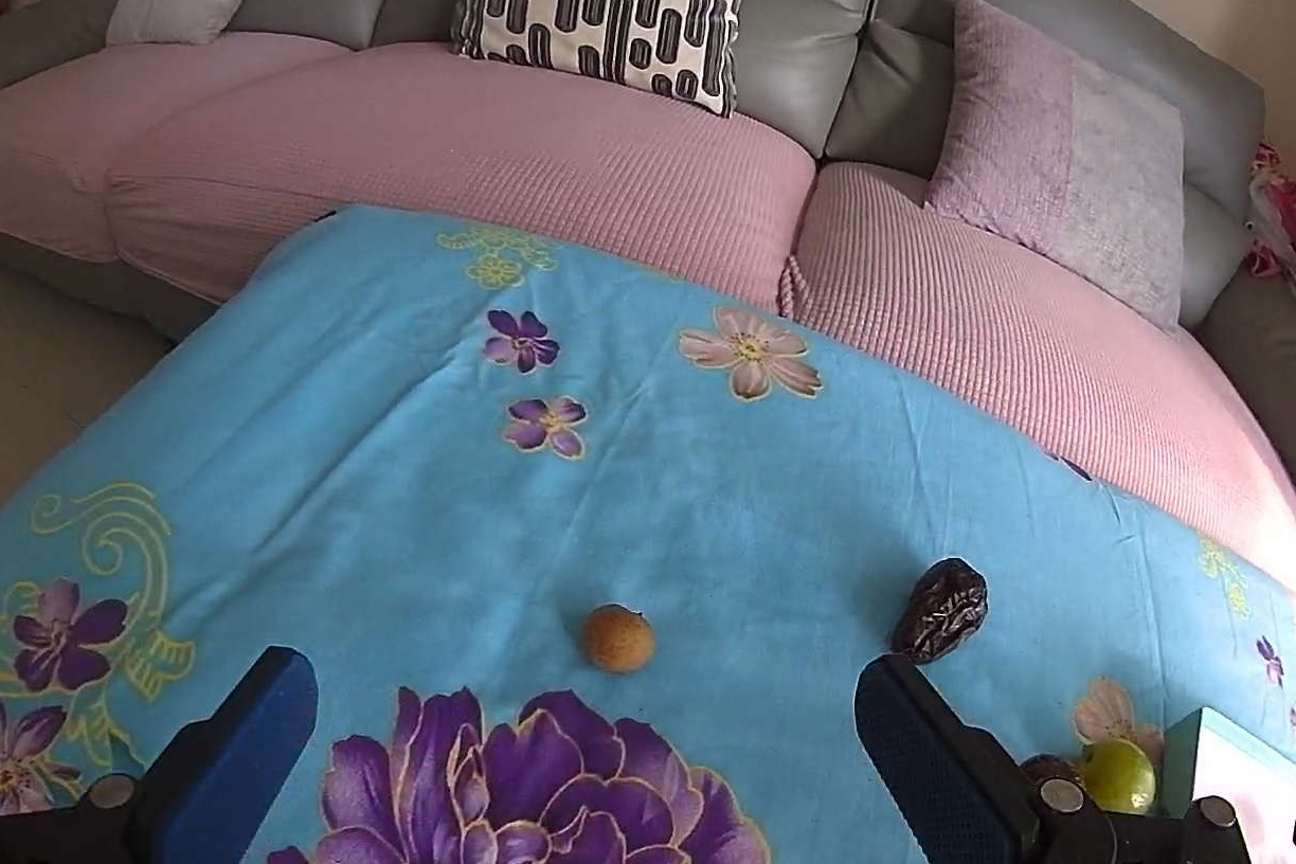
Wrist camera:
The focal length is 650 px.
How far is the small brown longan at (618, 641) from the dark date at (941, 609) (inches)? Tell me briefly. That's roughly 5.8 inches.
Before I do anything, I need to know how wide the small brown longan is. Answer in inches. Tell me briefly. 1.1 inches, roughly.
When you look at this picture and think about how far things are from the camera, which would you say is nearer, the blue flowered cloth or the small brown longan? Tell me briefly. The small brown longan is nearer the lens.
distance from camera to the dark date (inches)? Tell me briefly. About 9.9 inches.
